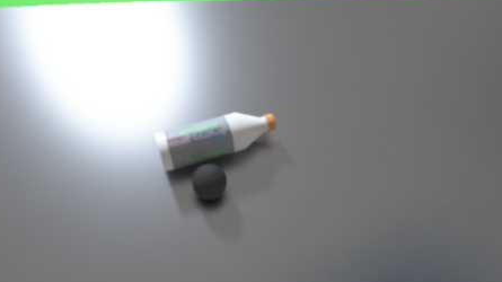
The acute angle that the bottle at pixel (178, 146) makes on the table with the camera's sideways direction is 20 deg.
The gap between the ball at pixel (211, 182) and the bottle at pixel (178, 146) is 0.5 inches.
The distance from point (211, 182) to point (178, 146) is 3.1 inches.
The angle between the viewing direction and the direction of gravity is 30 deg.
